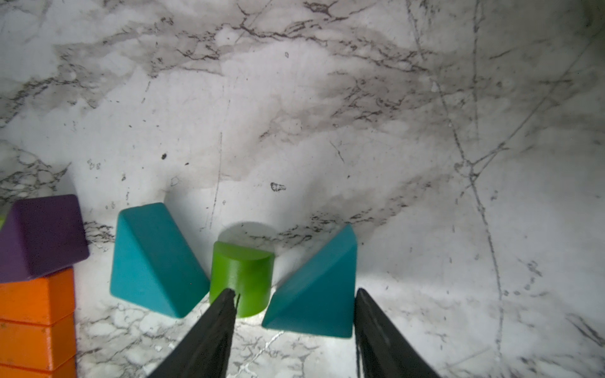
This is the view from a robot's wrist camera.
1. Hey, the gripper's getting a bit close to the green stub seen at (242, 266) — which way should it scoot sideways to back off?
Right
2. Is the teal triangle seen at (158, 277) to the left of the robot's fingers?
Yes
